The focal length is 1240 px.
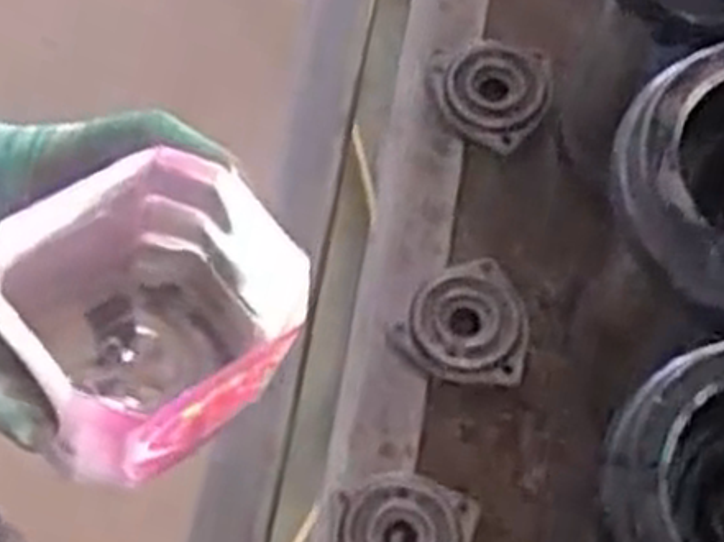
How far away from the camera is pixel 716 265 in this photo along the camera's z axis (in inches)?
17.69

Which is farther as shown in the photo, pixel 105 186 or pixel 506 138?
pixel 506 138

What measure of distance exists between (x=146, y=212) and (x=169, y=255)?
0.107 feet

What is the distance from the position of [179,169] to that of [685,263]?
0.618ft

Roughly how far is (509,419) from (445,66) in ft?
0.652

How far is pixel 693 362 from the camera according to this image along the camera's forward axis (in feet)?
1.413

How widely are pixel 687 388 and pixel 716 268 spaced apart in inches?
2.03

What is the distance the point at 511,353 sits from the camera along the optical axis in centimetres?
61.8

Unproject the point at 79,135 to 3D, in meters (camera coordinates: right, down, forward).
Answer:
(-0.093, -0.044, 0.400)

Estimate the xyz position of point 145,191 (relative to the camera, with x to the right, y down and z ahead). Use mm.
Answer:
(-74, -27, 419)

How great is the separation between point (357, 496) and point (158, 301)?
0.171 m

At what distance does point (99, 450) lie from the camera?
15.46 inches

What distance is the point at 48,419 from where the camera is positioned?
377mm

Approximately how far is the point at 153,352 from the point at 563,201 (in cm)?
37.3

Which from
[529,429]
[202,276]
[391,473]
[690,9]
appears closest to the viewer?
[202,276]

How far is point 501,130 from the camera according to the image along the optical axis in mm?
674

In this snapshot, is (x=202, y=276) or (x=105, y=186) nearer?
(x=105, y=186)

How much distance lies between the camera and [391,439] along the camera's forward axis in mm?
609

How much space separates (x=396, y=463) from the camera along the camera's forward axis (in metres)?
0.597

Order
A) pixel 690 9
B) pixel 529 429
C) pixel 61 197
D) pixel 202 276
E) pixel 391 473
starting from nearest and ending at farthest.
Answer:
1. pixel 61 197
2. pixel 202 276
3. pixel 690 9
4. pixel 391 473
5. pixel 529 429

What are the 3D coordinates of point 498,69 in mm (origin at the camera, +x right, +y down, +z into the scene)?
(74, -111, 690)

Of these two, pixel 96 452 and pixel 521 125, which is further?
pixel 521 125

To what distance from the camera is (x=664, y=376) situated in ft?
1.415
